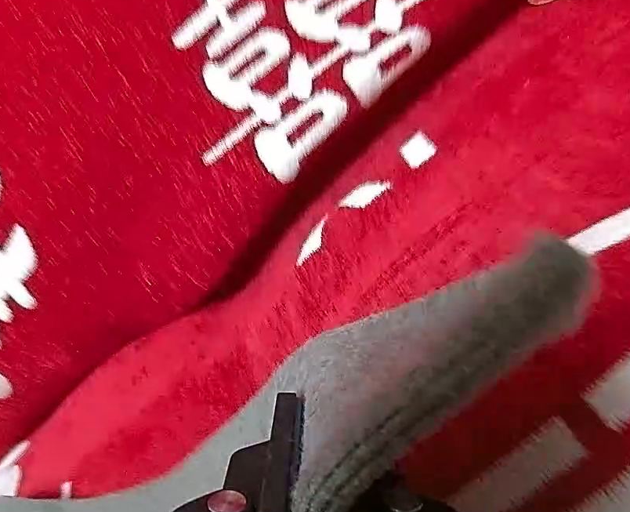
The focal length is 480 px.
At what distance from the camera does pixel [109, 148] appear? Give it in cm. approx. 29.7cm
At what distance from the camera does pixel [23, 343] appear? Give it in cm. approx. 32.4cm
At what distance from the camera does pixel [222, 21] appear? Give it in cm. approx. 28.3cm
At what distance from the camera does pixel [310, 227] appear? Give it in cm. approx. 28.8cm
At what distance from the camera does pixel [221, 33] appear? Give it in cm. approx. 28.5cm
